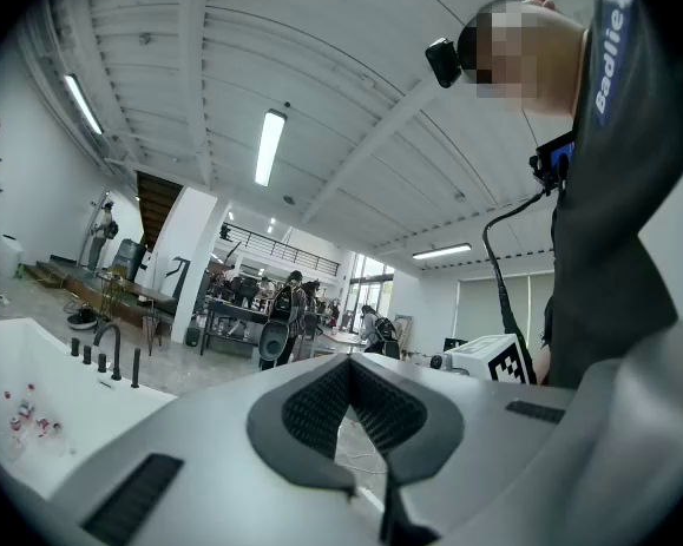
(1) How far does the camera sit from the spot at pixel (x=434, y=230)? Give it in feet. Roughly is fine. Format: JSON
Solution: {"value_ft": 10}
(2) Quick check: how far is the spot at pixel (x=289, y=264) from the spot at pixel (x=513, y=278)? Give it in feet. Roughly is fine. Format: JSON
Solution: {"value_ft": 19}
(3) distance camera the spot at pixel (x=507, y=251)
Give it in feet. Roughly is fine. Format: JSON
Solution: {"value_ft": 10}
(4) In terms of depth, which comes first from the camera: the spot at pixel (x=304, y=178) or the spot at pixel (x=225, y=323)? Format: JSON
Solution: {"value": "spot at pixel (x=304, y=178)"}
